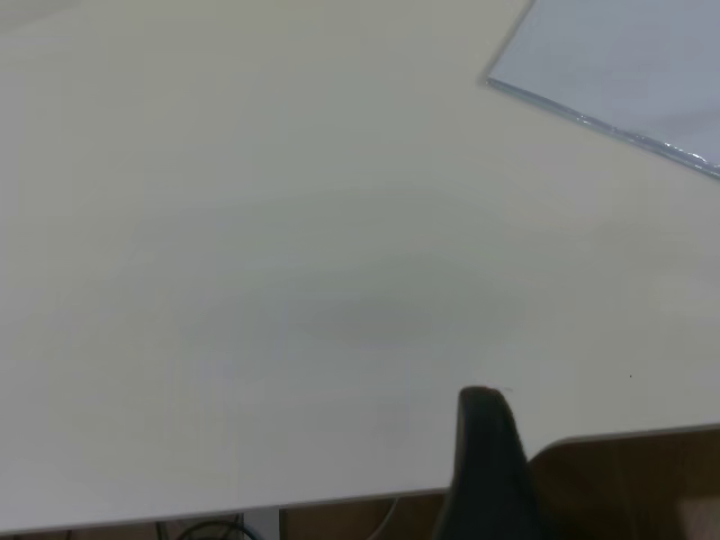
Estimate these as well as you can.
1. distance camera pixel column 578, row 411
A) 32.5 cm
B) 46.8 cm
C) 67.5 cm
B
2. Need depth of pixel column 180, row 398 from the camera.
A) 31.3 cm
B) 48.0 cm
B
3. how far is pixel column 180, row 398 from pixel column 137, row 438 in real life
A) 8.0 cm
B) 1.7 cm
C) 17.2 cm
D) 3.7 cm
D
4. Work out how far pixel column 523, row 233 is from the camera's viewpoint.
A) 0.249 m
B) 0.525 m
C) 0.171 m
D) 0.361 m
B
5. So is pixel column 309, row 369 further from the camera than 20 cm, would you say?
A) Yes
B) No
A
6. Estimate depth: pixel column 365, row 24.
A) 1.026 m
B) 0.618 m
B
